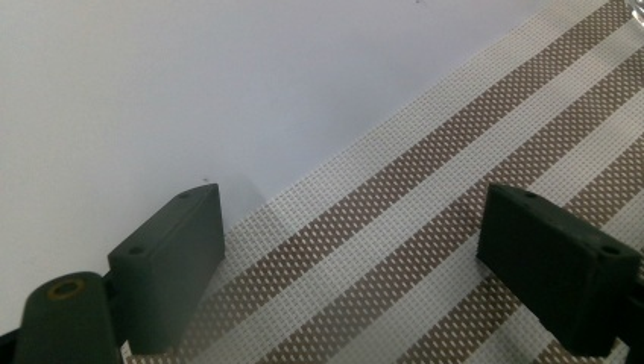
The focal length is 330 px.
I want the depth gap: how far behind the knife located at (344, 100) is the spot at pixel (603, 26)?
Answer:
This photo doesn't show any knife.
Do you see a striped placemat anywhere?
Answer:
yes
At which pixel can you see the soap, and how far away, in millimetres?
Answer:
I can't see the soap here.
